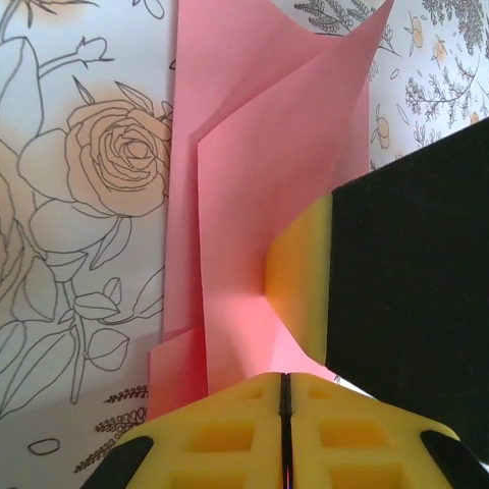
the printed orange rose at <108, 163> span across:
0.031 m
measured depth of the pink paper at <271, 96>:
0.121 m
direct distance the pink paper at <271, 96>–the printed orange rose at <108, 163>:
0.057 m
